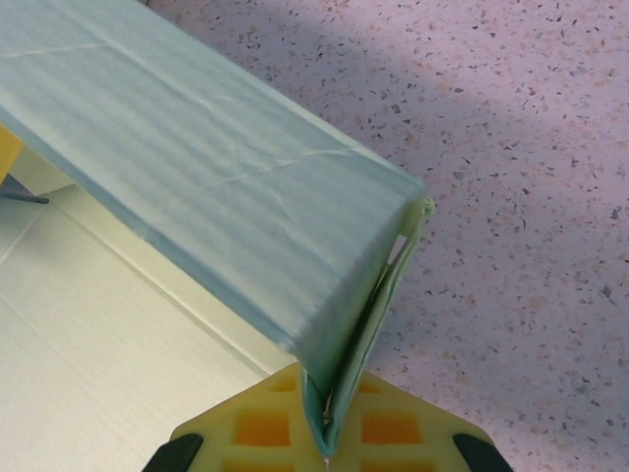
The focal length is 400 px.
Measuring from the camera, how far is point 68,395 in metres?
0.156

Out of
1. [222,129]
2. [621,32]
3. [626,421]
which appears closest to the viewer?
[222,129]

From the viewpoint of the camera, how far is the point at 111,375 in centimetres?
15.6

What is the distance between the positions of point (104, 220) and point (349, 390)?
13.9 centimetres

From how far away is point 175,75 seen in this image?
86 millimetres

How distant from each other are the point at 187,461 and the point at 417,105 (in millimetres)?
162

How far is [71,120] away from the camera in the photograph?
0.074 m

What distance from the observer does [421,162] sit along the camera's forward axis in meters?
0.170

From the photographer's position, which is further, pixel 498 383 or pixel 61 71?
pixel 498 383

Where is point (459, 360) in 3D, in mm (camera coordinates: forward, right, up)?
(152, 56, -48)

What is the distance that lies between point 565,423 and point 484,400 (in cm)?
2.9

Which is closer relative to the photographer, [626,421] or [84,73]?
[84,73]

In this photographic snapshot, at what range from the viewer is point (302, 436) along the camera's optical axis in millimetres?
65

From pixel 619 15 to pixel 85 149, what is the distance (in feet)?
0.708

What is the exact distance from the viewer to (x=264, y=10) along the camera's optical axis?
0.196 meters

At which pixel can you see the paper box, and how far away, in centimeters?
[198, 166], 7.3 centimeters

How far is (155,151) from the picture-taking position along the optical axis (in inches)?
2.89

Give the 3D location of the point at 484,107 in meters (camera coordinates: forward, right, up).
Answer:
(0.171, 0.074, 0.055)
